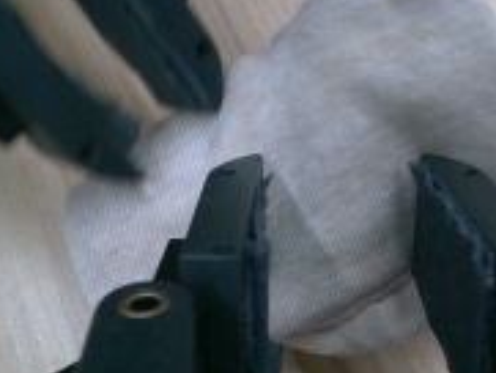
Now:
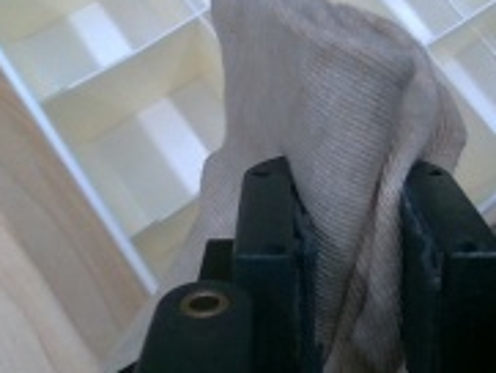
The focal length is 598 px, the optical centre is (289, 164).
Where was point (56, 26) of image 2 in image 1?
out of view
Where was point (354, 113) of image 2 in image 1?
moved
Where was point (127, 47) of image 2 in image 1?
out of view
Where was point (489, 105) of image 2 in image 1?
out of view
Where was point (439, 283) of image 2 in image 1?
on the gripper
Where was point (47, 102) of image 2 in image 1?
out of view
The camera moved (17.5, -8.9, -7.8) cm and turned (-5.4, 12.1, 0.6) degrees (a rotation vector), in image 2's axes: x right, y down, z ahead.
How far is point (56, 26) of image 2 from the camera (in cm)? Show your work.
Same point in image 1: out of view, so can't triangulate
Estimated depth ~ 26.2 cm
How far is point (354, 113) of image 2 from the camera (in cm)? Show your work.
Same point in image 1: it moved, so can't triangulate
Estimated depth ~ 8.6 cm
